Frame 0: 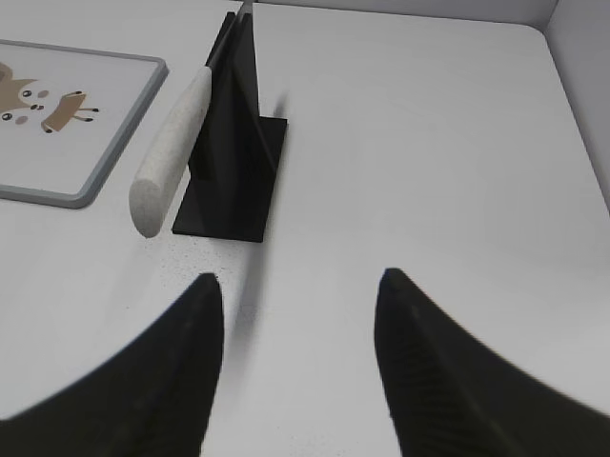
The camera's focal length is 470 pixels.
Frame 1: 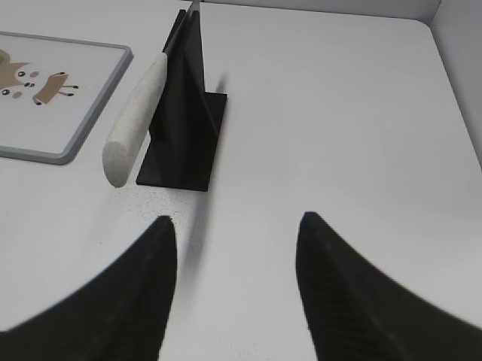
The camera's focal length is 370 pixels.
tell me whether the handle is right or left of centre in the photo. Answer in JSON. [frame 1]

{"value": "left"}

